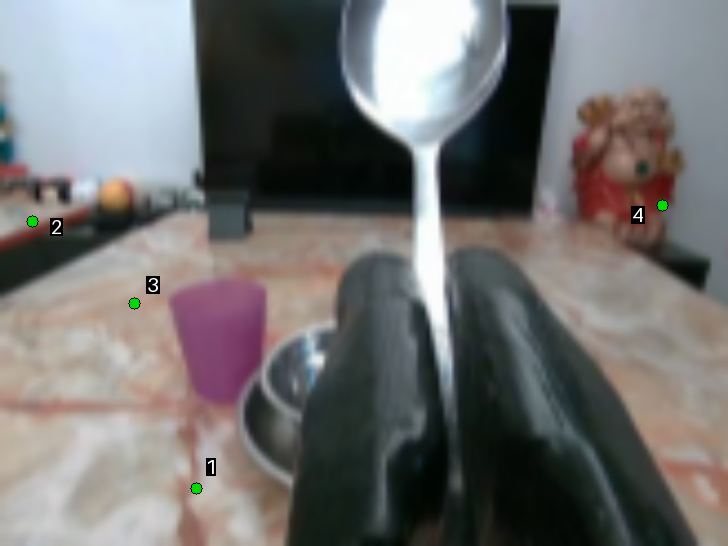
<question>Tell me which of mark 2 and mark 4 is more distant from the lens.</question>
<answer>mark 4</answer>
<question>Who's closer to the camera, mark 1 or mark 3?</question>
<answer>mark 1</answer>
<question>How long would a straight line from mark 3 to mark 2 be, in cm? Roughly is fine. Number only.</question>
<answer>52</answer>
